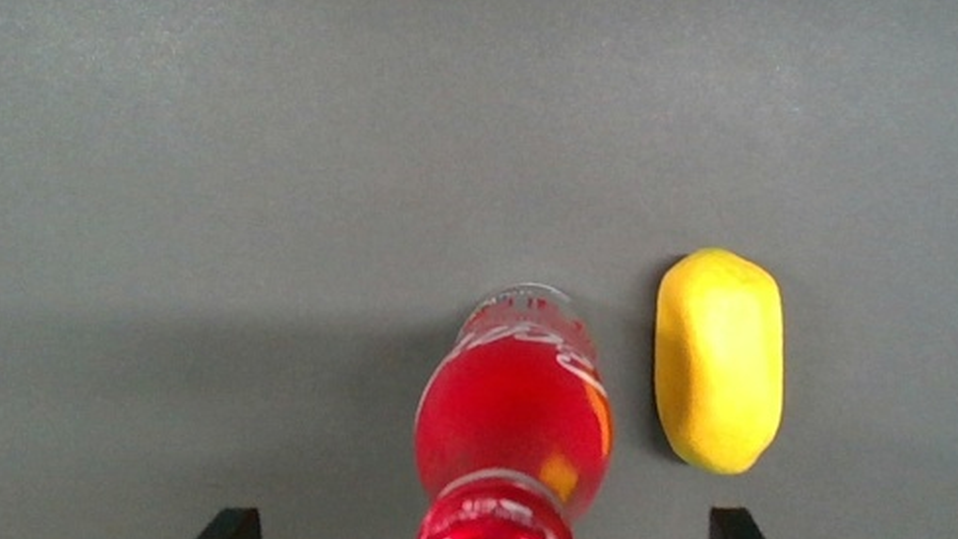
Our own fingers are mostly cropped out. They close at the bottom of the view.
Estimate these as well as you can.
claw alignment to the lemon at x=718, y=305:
3.0 in to the right, then 1.0 in up
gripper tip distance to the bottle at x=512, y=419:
0.9 in
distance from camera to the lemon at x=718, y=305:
10.2 in
